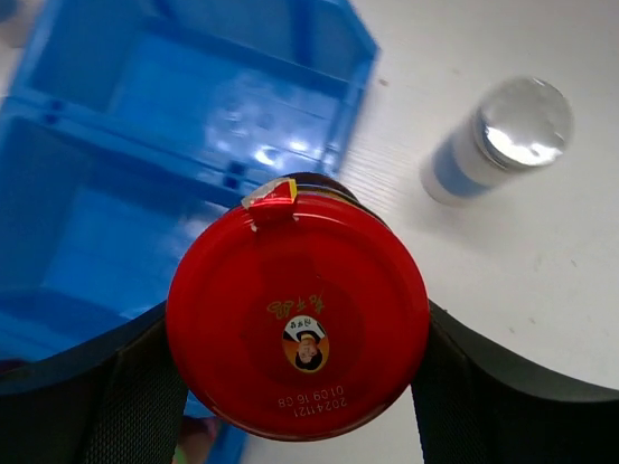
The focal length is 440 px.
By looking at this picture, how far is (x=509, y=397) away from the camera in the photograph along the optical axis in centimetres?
6.4

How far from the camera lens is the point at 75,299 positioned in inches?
15.72

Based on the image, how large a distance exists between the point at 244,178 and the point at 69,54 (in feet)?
0.579

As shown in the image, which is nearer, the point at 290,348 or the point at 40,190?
the point at 290,348

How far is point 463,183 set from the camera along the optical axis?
1.127 ft

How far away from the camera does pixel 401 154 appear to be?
42.1 centimetres

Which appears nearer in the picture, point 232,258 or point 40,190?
point 232,258

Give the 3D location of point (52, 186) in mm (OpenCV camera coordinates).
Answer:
(-216, -38, 372)

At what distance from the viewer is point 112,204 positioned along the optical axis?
413mm

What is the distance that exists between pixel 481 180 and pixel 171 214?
0.272 metres

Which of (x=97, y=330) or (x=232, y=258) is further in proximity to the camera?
(x=97, y=330)

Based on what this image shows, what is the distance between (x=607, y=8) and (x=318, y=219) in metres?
0.502

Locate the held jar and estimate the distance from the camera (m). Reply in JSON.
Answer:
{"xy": [299, 341], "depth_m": 0.104}

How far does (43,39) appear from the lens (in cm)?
31.7

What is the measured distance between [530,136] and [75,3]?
33.7 centimetres

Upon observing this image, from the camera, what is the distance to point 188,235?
41.1 cm

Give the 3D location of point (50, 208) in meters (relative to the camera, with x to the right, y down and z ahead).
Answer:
(-0.221, -0.020, 0.380)

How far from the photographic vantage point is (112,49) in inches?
15.51
